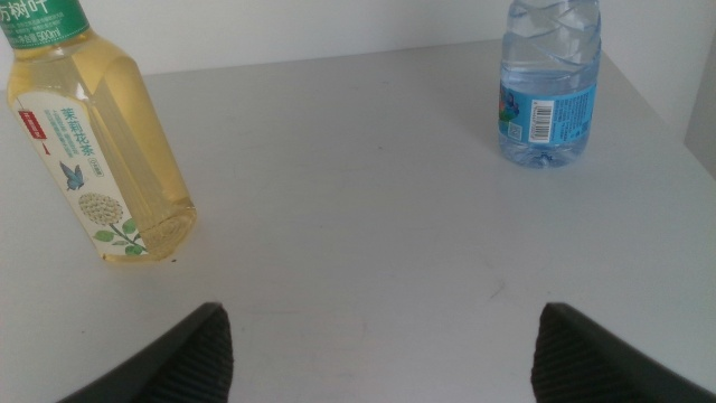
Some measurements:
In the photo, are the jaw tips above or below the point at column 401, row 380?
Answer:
Above
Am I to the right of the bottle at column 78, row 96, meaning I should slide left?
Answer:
Yes
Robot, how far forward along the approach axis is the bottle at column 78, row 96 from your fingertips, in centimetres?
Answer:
Roughly 17.3 cm
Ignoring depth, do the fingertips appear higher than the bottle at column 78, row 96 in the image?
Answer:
No
